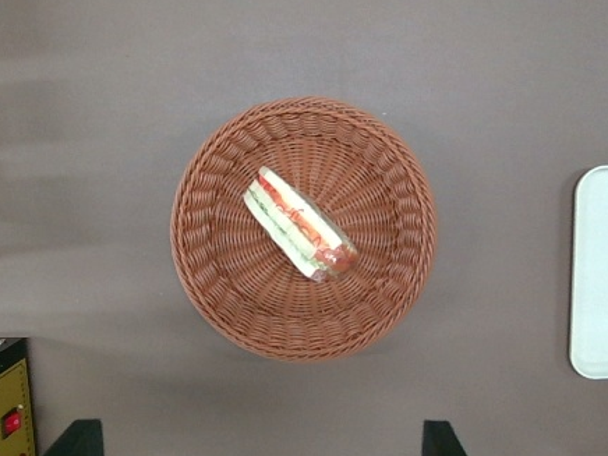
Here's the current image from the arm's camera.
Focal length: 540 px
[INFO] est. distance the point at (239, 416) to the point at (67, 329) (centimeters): 22.8
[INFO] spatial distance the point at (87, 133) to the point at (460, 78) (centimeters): 42.0
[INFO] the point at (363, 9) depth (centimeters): 59.8
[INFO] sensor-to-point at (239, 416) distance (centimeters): 64.4
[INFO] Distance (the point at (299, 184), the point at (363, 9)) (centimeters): 20.2
